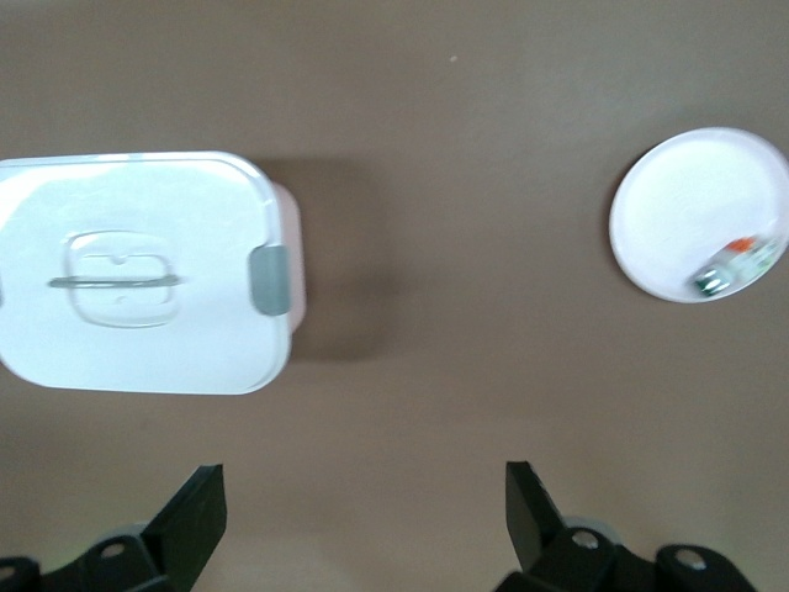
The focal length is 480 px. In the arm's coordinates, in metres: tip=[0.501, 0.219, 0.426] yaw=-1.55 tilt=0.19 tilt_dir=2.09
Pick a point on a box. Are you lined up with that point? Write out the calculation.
Box: at (136, 276)
Where the gripper would land: (443, 274)
Offset right in the picture: about -0.294 m
Offset up in the picture: about 0.019 m
Picture right, in the arm's axes = (cos(yaw), sin(yaw)) = (cos(-1.55), sin(-1.55)) = (0.021, -1.000)
Picture up, in the arm's axes = (-sin(yaw), cos(yaw)) = (1.000, 0.021)
Move = offset right * picture right + offset up * picture up = -0.294 * (0.021, -1.000) + 0.019 * (1.000, 0.021) = (0.013, 0.294) m
Target = tip + move = (0.501, 0.219) + (0.013, 0.294) = (0.514, 0.513) m
Distance to move = sqrt(0.013^2 + 0.294^2) = 0.294 m
Lined up (within 0.02 m)? 0.294 >= 0.02, so no
